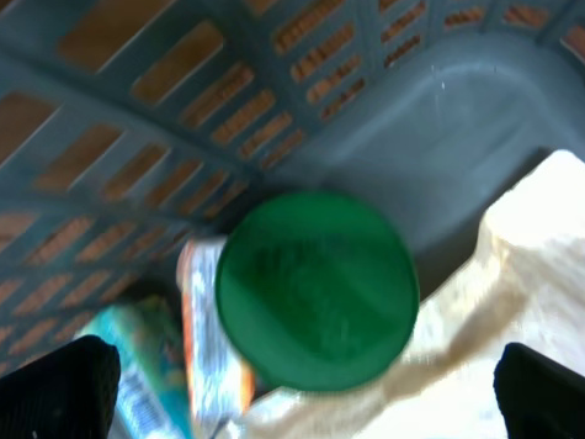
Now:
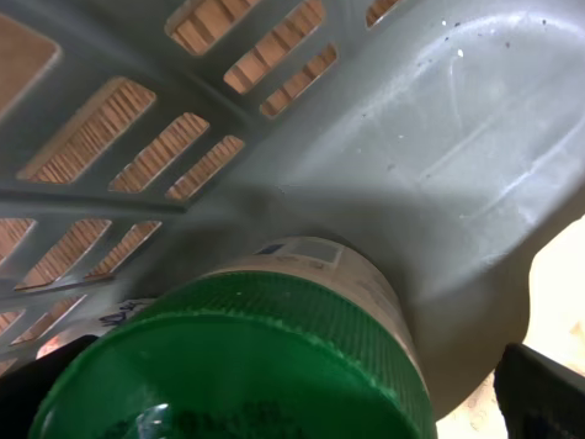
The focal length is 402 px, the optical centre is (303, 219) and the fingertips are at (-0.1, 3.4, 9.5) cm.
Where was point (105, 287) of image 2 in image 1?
[204, 228]
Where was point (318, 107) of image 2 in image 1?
[350, 117]
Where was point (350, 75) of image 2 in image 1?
[372, 98]
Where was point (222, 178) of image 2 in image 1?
[289, 157]
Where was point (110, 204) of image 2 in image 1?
[234, 162]
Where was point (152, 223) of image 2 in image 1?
[243, 183]
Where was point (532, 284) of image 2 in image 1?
[481, 231]
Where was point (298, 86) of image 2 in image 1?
[336, 105]
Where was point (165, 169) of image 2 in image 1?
[264, 145]
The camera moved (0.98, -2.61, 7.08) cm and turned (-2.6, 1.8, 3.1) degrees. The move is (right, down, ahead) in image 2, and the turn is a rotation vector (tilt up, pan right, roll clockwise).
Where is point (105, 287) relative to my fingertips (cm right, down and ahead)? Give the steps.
Match in image 1: (204, 228)
Lens distortion: small
Corrected for the turn = (204, 228) rotated by (2.6, -1.8, -3.1) degrees = (191, 215)
Parallax in x = 191 - 105 = 86 px
Pixels from centre = 191 - 303 = -112 px
Depth = (focal length × move right - pixels from centre × move ahead) / parallax = (402 × 0.98 - (-112) × 7.08) / 86 = (393.96 - (-792.96)) / 86 = 1186.92 / 86 = 13.8 cm
Right of the camera = (x - centre x) × depth / focal length = (105 - 303) × 13.8 / 402 = -6.8 cm
Down from the camera = (y - centre y) × depth / focal length = (287 - 219) × 13.8 / 402 = 2.3 cm
Offset = (right, down, depth) - fingertips = (-6.8, 2.3, 13.8) - (-0.1, 3.4, 9.5) = (-6.7, -1.1, 4.3) cm
Would the fingertips close on that exact spot? no
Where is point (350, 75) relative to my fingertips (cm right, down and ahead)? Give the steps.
Match in image 1: (372, 98)
Lens distortion: small
Corrected for the turn = (372, 98) rotated by (2.6, -1.8, -3.1) degrees = (353, 75)
Parallax in x = 353 - 350 = 3 px, too small to triangulate
Estimated depth ≈ 12.1 cm
Right of the camera = (x - centre x) × depth / focal length = (350 - 303) × 12.1 / 402 = 1.4 cm
Down from the camera = (y - centre y) × depth / focal length = (75 - 219) × 12.1 / 402 = -4.3 cm
Offset = (right, down, depth) - fingertips = (1.4, -4.3, 12.1) - (-0.1, 3.4, 9.5) = (1.5, -7.7, 2.6) cm
Would the fingertips close on that exact spot? no
